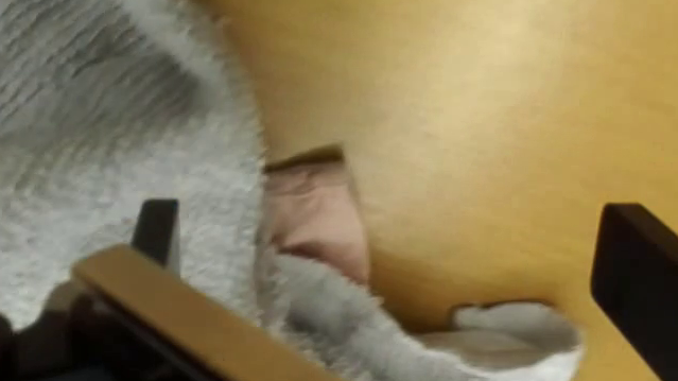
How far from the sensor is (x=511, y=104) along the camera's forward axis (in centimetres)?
28.7

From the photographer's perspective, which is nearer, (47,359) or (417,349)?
(47,359)

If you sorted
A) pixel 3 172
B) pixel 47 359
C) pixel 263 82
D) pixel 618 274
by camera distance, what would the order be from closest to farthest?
pixel 47 359 → pixel 618 274 → pixel 3 172 → pixel 263 82

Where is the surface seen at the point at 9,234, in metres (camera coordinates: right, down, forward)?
(-0.091, 0.012, 0.208)

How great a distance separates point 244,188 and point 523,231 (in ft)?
0.424

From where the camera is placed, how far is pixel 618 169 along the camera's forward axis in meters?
0.303

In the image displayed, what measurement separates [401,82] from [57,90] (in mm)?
119

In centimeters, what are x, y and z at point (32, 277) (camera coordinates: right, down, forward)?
(-8.5, 2.4, 21.1)

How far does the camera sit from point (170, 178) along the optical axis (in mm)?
222

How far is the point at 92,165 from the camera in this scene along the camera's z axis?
0.707 feet

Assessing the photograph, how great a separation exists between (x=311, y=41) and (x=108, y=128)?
0.080 m

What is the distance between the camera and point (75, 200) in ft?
0.698

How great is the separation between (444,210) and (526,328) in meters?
0.062

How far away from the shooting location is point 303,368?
0.308 feet

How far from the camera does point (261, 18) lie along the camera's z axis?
262 mm

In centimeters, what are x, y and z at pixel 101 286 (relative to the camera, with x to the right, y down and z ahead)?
(-3.4, 1.4, 11.0)

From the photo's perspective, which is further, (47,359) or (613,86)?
(613,86)

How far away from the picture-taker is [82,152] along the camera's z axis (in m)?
0.217

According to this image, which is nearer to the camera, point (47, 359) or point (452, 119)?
point (47, 359)

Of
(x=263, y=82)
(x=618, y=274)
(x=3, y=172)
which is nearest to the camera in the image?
(x=618, y=274)

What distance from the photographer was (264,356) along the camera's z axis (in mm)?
95

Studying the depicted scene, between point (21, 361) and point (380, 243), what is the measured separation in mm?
214

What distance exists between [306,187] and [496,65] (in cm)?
8.0
